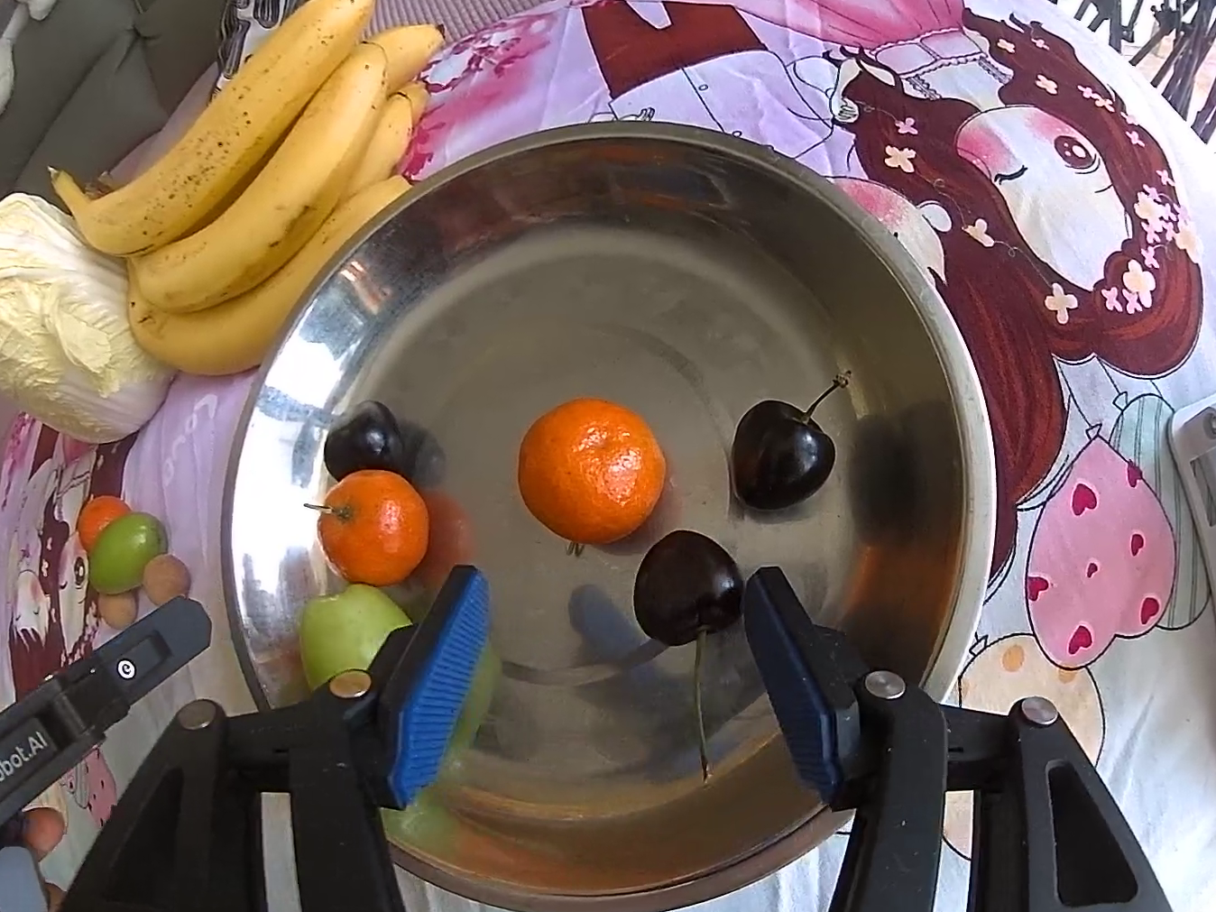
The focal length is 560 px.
As the crow flies, the dark cherry seen at x=687, y=589 to the green fruit seen at x=349, y=634 is 9.3 cm.
The span of the dark cherry from edge to edge is 2.7 cm.
